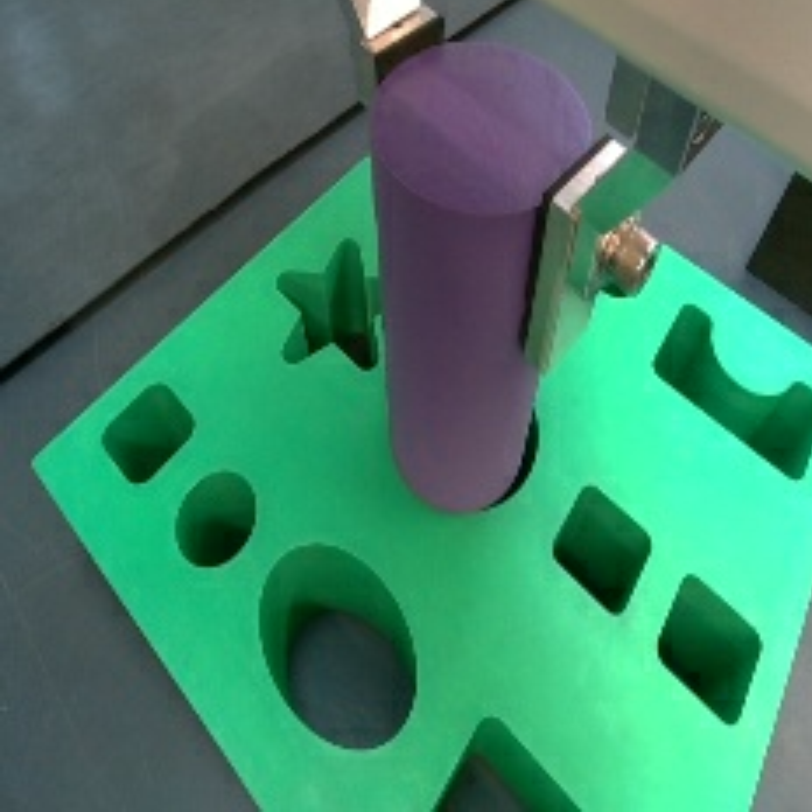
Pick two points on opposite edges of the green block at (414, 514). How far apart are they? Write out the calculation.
Real size ≈ 25.4 cm
Opposite edges: (81, 420), (798, 623)
Size in pixels = √((798 - 81)² + (623 - 420)²) = 745 px
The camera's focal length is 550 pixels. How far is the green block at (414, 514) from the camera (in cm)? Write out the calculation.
Depth = focal length · real size / size in pixels = 550 · 25.4 / 745 = 18.8 cm
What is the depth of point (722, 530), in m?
0.191
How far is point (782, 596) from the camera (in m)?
0.180
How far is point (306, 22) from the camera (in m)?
0.348
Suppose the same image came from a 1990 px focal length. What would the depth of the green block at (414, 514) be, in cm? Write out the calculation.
Depth = focal length · real size / size in pixels = 1990 · 25.4 / 745 = 67.8 cm
